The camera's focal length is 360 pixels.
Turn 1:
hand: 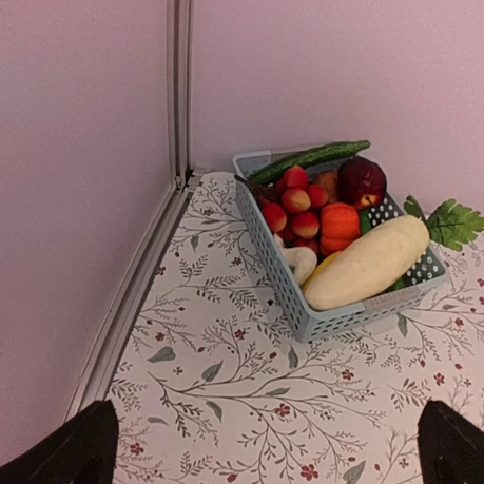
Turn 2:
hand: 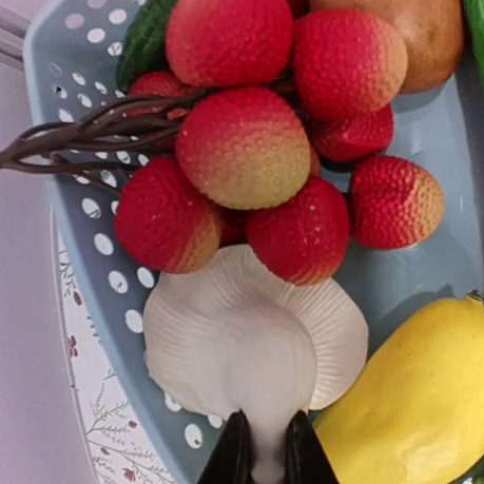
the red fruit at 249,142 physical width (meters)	0.037
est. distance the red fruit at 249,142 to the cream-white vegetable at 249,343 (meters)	0.057
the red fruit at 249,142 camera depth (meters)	0.094
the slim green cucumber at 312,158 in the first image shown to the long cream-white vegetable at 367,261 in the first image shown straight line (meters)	0.222
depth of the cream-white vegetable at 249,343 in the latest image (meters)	0.103
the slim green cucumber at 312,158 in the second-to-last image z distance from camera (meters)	0.540
